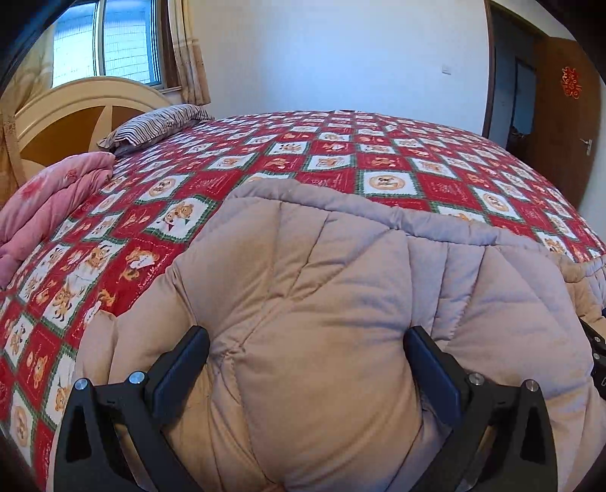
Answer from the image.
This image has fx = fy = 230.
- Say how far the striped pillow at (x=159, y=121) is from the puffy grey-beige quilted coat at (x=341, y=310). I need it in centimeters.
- 121.6 centimeters
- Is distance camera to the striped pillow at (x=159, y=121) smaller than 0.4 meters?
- No
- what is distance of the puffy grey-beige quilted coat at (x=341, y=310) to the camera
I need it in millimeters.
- 90 millimeters
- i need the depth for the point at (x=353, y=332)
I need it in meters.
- 0.086 meters
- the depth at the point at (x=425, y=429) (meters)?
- 0.065 meters
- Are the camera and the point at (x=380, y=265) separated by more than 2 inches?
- Yes
